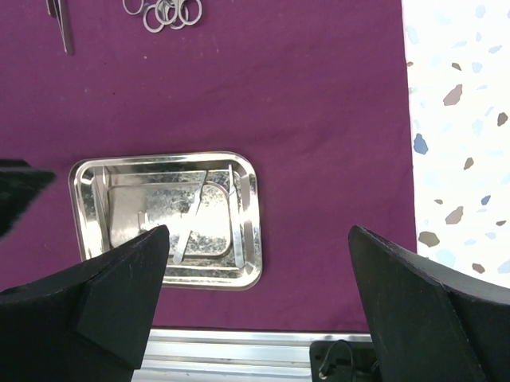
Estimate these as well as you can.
Q: how far are the fingertips from the cloth at column 292, row 85, in mm?
223 mm
From the wrist camera view, is the tray at column 201, row 194 on the gripper's left side?
yes
Which way must you shift to be aligned with the thin silver instrument at column 194, row 208: left or right?
left
Along the approach direction, how far is the thin silver instrument at column 194, row 208 past the fingertips, in mm?
146 mm
Give the along-axis distance from the fingertip plane to the tray at column 201, row 194. Give it in mm.
155 mm
